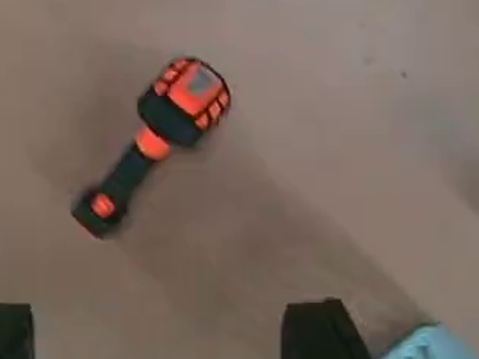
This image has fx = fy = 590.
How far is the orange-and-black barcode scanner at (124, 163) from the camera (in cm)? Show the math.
Actual size ≈ 19.8 cm
Endpoints: (75, 215), (215, 71)
Size in pixels = √((215 - 75)² + (215 - 71)²) = 201 px
Depth = focal length · actual size / size in pixels = 590 · 19.8 / 201 = 58.1 cm
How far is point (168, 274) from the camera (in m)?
0.651
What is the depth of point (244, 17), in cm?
59.8
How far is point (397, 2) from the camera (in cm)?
57.9
